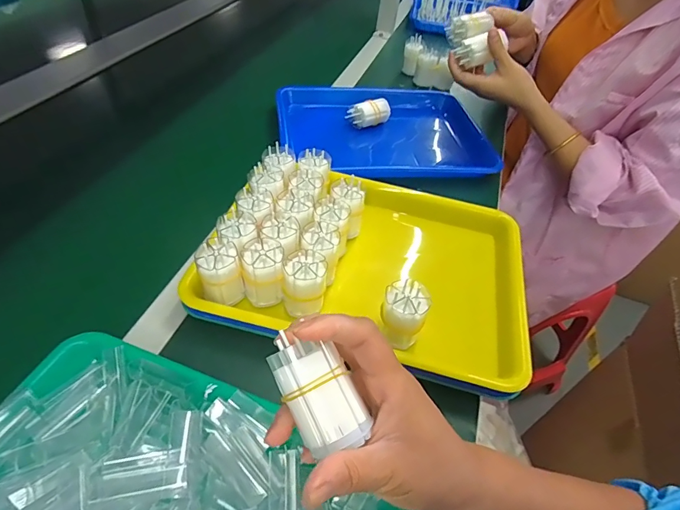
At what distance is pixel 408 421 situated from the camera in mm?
224

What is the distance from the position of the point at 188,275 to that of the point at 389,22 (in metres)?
0.87

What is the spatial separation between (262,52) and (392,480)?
1445 mm

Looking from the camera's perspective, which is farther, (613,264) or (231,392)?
(613,264)

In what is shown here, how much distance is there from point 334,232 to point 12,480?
0.31 m

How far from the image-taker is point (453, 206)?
0.52m

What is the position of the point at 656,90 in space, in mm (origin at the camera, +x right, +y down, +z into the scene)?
(405, -211, 534)

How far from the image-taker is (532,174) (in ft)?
2.23

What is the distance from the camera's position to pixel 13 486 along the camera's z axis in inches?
11.43

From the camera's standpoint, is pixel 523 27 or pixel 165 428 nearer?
pixel 165 428

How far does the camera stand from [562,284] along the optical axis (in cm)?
78.9

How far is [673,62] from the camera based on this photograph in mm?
514

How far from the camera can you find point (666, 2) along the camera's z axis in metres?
0.52

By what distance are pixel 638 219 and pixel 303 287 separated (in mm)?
503

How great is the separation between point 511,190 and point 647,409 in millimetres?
375

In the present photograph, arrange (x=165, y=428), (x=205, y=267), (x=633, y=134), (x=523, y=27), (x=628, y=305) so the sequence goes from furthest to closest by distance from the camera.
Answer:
1. (x=628, y=305)
2. (x=523, y=27)
3. (x=633, y=134)
4. (x=205, y=267)
5. (x=165, y=428)

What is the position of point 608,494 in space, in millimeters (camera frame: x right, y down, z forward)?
(194, 174, 302)

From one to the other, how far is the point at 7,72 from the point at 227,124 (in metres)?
1.00

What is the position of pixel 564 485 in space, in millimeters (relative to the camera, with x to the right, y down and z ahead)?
(155, 160, 289)

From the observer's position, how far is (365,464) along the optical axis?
208 millimetres

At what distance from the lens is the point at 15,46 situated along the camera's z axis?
4.740 ft

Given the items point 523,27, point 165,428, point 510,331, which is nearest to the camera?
point 165,428

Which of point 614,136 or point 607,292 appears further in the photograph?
point 607,292
